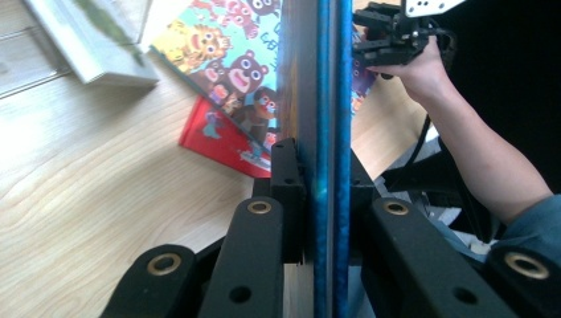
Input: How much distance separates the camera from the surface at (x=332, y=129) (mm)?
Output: Around 70 millimetres.
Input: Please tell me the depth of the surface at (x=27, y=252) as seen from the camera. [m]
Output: Around 0.266 metres.
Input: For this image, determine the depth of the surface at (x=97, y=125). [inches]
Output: Around 11.6 inches.
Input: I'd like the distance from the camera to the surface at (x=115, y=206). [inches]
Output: Around 11.9 inches.
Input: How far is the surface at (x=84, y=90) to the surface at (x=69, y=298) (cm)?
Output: Around 20.8 centimetres.
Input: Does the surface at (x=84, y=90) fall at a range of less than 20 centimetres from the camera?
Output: No.
